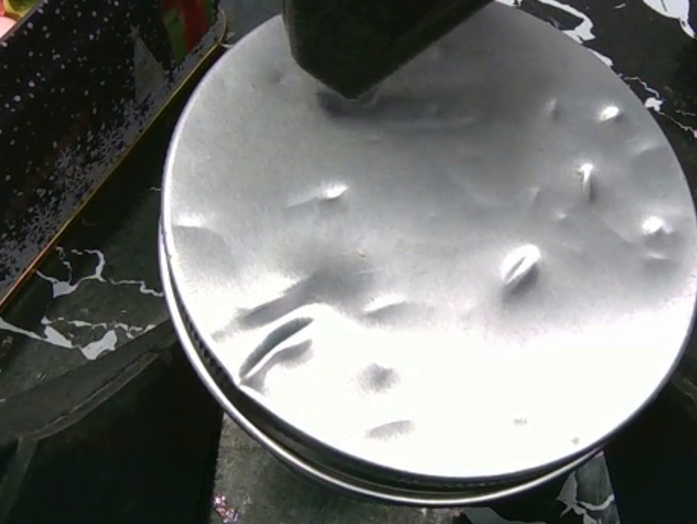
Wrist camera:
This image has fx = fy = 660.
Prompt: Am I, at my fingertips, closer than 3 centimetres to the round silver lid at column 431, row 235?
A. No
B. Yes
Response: A

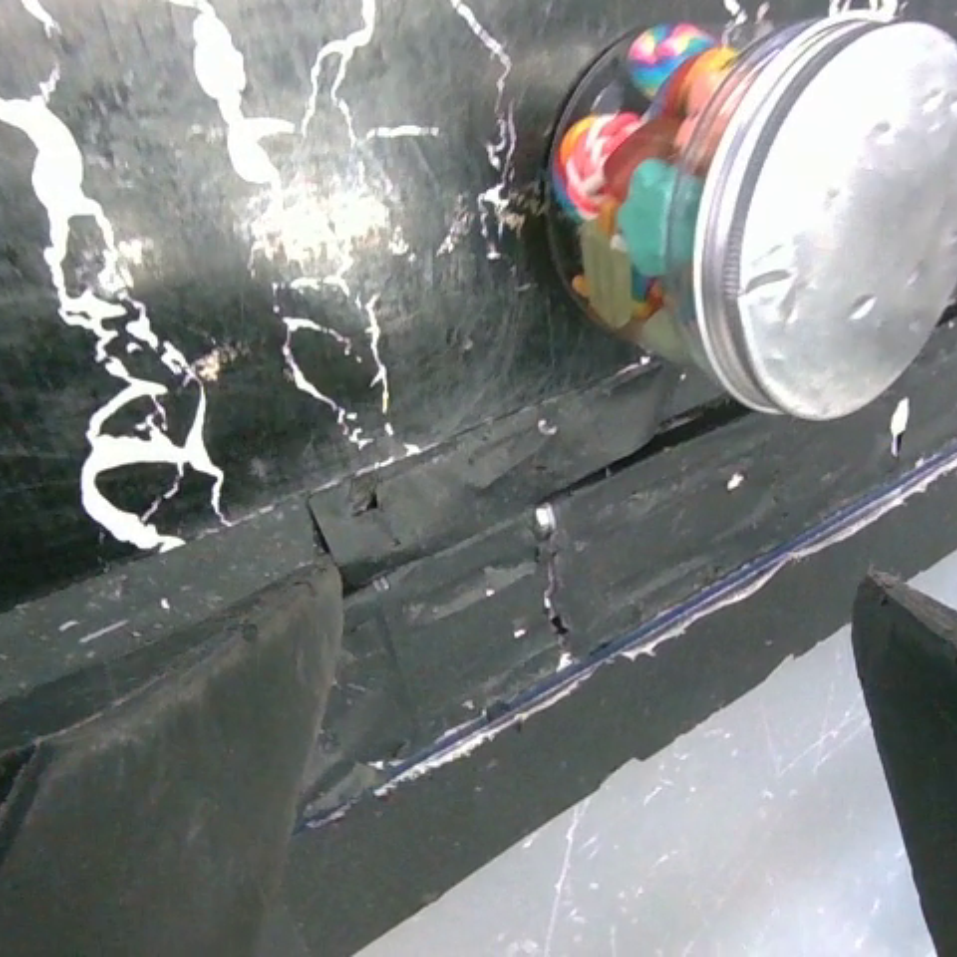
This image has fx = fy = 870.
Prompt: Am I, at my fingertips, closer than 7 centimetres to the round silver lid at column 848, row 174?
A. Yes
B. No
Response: B

